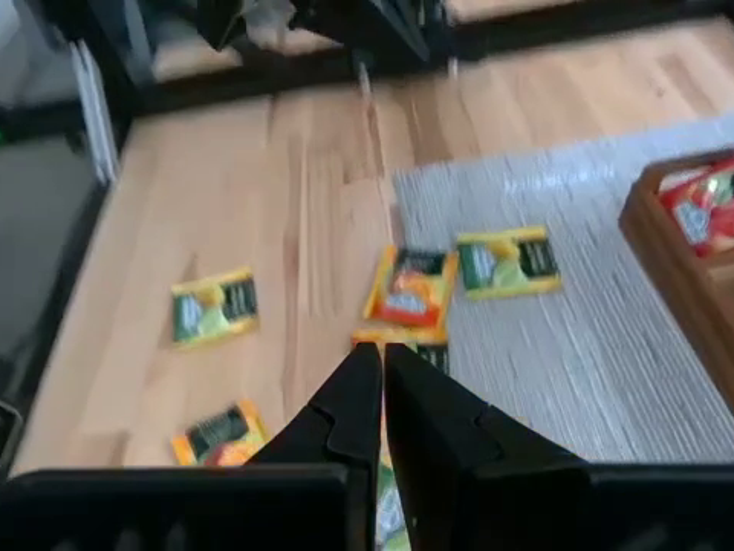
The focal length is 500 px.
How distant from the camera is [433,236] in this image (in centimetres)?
44.9

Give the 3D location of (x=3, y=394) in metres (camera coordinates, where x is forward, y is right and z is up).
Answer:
(0.384, -0.296, -0.097)

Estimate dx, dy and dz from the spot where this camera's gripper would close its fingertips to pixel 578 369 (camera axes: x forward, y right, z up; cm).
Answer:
(24.7, 14.5, -4.8)

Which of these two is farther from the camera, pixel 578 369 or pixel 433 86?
pixel 433 86

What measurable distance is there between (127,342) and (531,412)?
337 mm

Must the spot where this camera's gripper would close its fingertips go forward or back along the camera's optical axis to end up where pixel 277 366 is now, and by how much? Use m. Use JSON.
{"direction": "forward", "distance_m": 0.281}

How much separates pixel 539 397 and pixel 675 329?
4.48 inches

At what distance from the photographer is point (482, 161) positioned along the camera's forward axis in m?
0.499

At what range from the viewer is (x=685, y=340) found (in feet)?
1.179

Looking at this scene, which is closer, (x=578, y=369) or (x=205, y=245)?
(x=578, y=369)

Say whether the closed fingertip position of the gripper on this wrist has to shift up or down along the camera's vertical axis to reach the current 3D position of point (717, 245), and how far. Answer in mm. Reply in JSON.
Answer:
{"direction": "up", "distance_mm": 40}

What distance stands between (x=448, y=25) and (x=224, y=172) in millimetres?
331

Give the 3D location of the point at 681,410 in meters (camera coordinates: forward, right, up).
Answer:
(0.330, 0.205, -0.089)

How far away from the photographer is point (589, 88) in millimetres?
544

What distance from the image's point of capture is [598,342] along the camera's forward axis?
1.204ft

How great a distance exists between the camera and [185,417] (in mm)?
374

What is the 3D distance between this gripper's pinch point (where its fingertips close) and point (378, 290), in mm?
309

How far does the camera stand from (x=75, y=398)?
0.397 m

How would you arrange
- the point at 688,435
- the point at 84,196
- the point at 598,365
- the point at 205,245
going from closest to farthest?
1. the point at 688,435
2. the point at 598,365
3. the point at 205,245
4. the point at 84,196

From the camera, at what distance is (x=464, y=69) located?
1.970 ft

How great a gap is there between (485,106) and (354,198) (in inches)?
7.49

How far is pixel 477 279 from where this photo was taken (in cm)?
41.0

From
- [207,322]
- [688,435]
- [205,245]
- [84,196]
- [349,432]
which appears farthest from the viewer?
[84,196]

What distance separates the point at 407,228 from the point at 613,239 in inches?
6.82

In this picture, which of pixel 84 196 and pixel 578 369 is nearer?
pixel 578 369

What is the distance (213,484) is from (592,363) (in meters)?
0.370

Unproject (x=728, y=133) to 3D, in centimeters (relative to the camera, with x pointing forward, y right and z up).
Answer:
(47.4, 33.7, 13.2)
